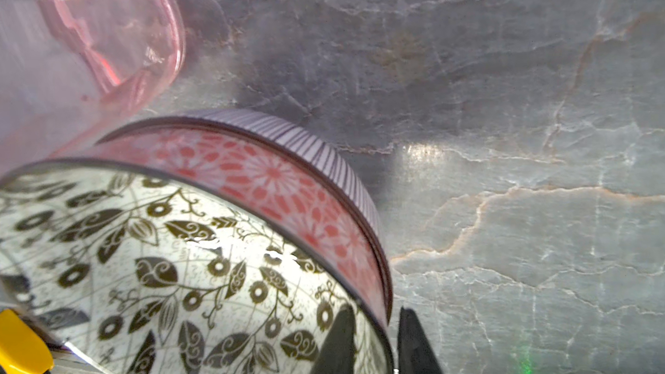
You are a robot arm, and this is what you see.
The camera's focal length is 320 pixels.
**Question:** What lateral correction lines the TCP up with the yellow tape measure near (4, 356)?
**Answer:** That's 27.6 cm to the left.

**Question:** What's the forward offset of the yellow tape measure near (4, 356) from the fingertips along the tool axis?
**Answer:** About 8.7 cm along the axis.

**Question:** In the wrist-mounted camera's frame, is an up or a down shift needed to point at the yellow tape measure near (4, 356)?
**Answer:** Down, as the camera sees it.

